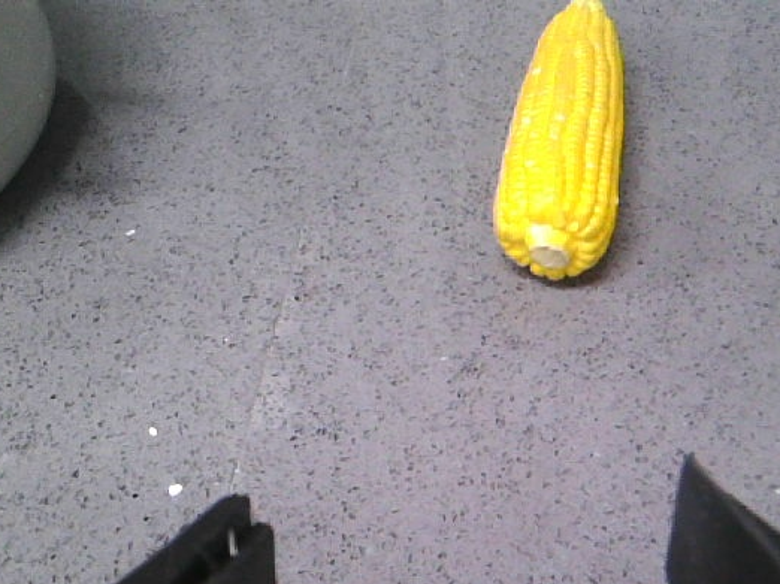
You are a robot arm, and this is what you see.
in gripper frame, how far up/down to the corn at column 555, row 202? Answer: 2.0 centimeters up
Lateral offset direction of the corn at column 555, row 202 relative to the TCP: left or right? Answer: right
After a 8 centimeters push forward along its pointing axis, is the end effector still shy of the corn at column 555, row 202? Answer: yes
